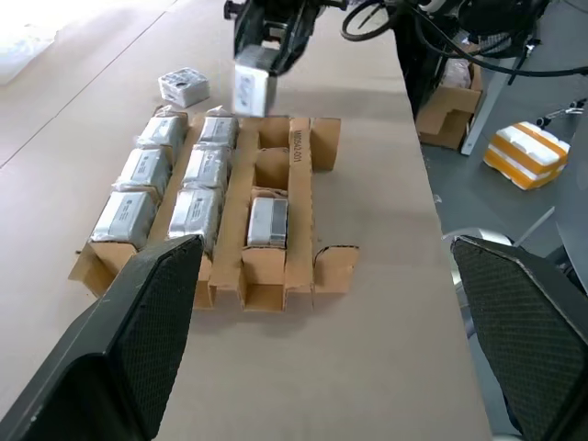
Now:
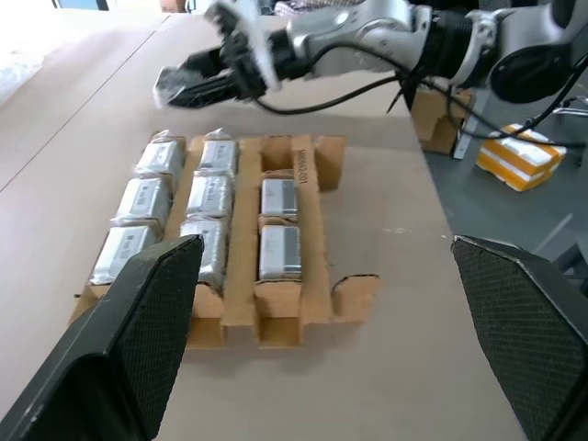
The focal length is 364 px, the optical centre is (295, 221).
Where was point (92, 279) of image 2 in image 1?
[92, 236]
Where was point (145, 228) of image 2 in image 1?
[144, 194]
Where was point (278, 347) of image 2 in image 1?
[262, 311]
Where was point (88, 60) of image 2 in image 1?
[99, 35]
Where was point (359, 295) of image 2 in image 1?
[341, 266]
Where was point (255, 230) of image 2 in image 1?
[247, 201]
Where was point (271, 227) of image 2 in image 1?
[262, 199]
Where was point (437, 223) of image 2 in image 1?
[425, 207]
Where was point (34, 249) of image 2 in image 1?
[40, 211]
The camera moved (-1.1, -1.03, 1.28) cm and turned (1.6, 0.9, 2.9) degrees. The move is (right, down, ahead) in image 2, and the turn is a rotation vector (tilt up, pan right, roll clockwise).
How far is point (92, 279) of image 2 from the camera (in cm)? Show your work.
Match in image 1: (92, 236)
Lens distortion: small
With the camera's turn undone = (92, 236) rotated by (-1.6, -0.9, -2.9) degrees = (85, 257)
Shift in y = 257 − 279 = -22 px
Pixels from centre = 257 − 221 = 36 px
Depth = (focal length × move down − pixels from centre × move ahead) / shift = (364 × (-1.03) − 36 × 1.28) / (-22) = (-374.92 − 46.08) / (-22) = -421 / (-22) = 19.1 cm
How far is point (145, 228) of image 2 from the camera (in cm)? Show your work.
Match in image 1: (144, 194)
Lens distortion: small
With the camera's turn undone = (144, 194) rotated by (-1.6, -0.9, -2.9) degrees = (137, 212)
Shift in y = 212 − 228 = -16 px
Pixels from centre = 212 − 221 = -9 px
Depth = (focal length × move down − pixels from centre × move ahead) / shift = (364 × (-1.03) − (-9) × 1.28) / (-16) = (-374.92 − (-11.52)) / (-16) = -363.4 / (-16) = 22.7 cm
